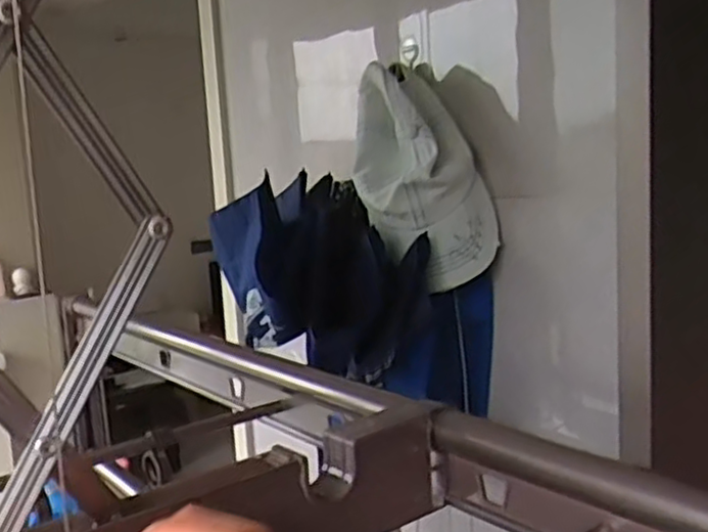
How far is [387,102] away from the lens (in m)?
0.937

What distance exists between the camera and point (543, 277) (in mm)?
1086

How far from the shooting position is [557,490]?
429mm

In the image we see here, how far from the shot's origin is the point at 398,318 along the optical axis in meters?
0.864

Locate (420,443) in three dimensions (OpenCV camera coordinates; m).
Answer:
(0.043, 0.115, 0.477)

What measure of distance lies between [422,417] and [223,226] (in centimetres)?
67.7

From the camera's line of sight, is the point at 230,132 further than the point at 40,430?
Yes

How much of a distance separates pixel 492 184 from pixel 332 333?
0.342 meters

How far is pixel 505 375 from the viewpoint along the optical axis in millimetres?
1300

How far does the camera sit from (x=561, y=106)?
90.4 centimetres

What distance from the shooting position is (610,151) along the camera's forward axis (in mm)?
812

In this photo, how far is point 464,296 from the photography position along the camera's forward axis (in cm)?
100.3

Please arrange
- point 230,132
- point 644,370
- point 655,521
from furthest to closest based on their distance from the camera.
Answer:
point 230,132
point 644,370
point 655,521

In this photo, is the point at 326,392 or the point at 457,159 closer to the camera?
the point at 326,392

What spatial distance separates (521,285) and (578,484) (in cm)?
75.5

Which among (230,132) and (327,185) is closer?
(327,185)

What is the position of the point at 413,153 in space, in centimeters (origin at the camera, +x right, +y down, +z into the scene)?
(7.2, -13.6, 89.7)

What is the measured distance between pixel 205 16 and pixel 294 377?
1.040 m

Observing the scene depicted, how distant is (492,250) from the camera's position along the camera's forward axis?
973 mm

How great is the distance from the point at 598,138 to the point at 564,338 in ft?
1.249

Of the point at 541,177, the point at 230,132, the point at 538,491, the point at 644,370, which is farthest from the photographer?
the point at 230,132

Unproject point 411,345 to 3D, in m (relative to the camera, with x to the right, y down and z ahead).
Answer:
(0.071, 0.098, 0.913)

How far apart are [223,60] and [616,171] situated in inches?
35.07
